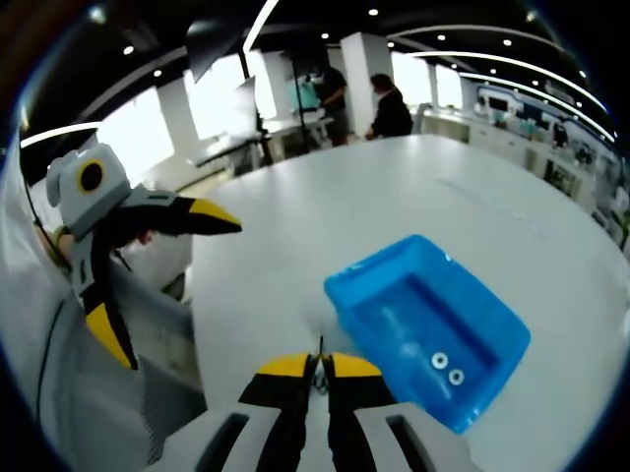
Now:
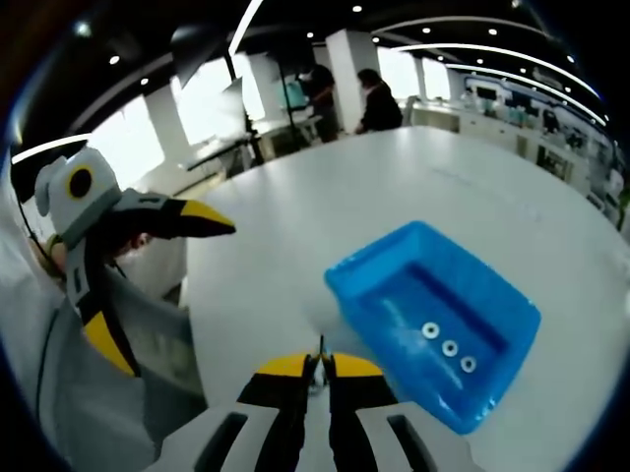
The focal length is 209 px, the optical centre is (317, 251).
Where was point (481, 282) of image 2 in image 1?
[476, 299]
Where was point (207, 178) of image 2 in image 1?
[214, 173]
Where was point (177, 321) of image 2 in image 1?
[180, 317]
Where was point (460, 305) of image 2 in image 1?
[454, 319]
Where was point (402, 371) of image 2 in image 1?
[391, 379]
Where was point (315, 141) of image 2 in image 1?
[325, 143]
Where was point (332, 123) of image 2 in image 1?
[343, 126]
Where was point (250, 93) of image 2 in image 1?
[263, 92]
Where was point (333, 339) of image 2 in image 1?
[330, 345]
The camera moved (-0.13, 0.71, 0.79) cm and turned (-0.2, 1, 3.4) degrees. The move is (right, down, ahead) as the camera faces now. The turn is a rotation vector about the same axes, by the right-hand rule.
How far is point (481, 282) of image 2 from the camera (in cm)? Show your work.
Same point in image 1: (476, 299)
Lens distortion: too large to triangulate
Depth ≈ 14.6 cm
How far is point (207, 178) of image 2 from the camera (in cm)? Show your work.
Same point in image 1: (214, 173)
Lens distortion: too large to triangulate
Depth ≈ 353.6 cm
